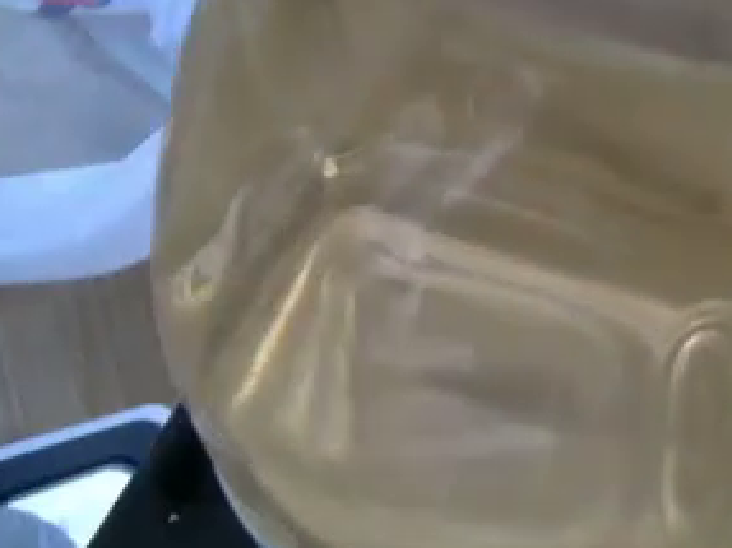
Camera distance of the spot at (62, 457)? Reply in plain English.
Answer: About 24.2cm from the camera.
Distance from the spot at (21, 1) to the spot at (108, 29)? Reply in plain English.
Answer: It's about 3.3cm.
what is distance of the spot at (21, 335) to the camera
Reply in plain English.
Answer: The camera is 31.6cm from the spot at (21, 335).
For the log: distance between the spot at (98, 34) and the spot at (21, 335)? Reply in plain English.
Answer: That's roughly 13.1cm.
